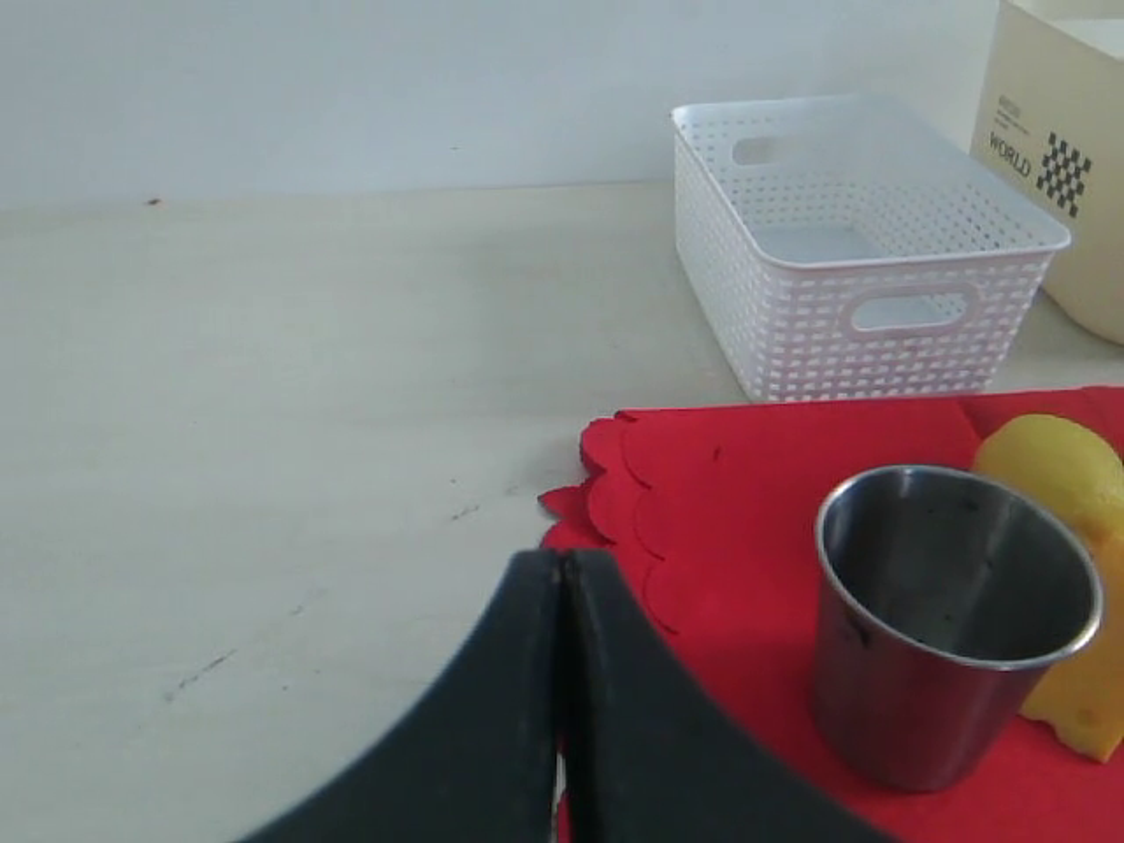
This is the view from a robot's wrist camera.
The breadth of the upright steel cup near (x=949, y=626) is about 9.8 cm.
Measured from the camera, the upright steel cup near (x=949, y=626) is 29.7 cm away.
